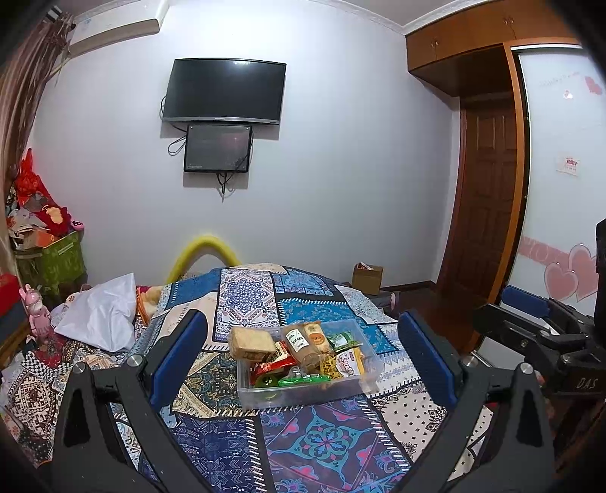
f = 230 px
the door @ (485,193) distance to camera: 150 cm.
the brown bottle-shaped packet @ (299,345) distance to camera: 36 cm.
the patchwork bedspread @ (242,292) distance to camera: 65 cm.
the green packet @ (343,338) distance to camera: 41 cm.
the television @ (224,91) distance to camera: 109 cm.
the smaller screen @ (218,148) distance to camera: 119 cm.
